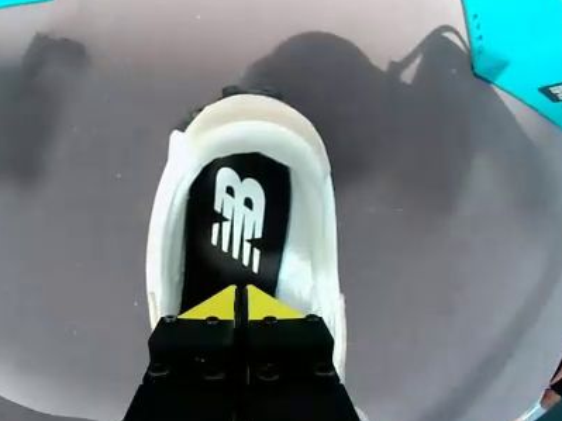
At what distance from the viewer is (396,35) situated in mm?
217

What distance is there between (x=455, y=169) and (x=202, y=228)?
9.17 inches

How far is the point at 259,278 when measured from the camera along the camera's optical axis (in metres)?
0.162

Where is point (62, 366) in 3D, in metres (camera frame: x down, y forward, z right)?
(0.155, 0.192, -0.193)

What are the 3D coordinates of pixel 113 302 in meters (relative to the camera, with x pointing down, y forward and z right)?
(0.075, 0.196, -0.126)

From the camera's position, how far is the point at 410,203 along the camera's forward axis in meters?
0.238

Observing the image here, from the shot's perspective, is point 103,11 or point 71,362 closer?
point 103,11

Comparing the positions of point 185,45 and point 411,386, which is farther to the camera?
point 411,386

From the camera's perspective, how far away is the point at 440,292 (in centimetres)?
26.0

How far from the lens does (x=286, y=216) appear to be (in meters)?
0.158

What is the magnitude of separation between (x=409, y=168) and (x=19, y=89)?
13.17 inches

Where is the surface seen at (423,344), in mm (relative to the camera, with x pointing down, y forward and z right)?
(143, 267, 153)

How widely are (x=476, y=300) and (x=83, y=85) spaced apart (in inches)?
17.19

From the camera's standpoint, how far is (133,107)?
18.1cm

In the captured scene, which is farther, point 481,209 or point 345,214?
point 481,209

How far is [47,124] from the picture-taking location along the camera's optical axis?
6.56 inches

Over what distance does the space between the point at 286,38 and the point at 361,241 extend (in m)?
0.168

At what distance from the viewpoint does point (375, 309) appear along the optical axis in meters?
0.244

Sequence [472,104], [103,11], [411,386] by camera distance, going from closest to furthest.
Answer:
[103,11] < [472,104] < [411,386]

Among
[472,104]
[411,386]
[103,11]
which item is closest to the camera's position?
[103,11]

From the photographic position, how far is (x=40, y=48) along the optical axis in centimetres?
15.4

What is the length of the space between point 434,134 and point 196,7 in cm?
22.6

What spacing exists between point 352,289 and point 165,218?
0.173 meters
